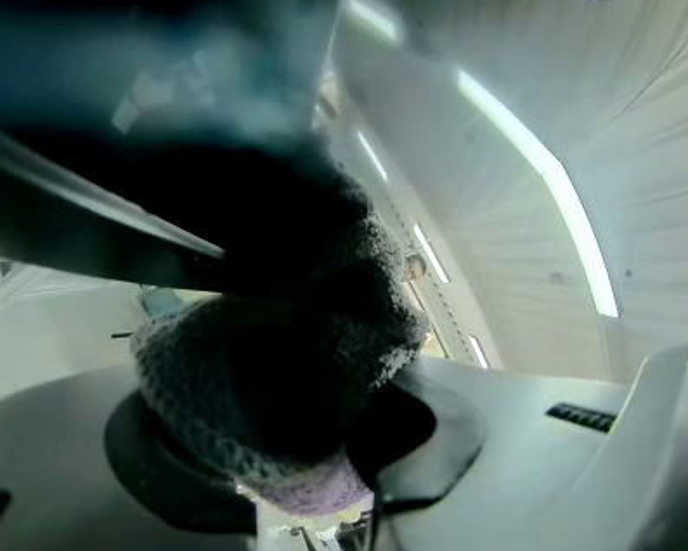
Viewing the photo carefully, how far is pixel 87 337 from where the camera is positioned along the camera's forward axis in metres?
0.829

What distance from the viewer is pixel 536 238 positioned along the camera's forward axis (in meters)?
2.543

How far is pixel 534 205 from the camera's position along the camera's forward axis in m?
2.317

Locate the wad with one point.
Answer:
(266, 375)

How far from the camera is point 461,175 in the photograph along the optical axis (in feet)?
10.007

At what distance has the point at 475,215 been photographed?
326.8cm

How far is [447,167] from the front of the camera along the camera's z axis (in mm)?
3163
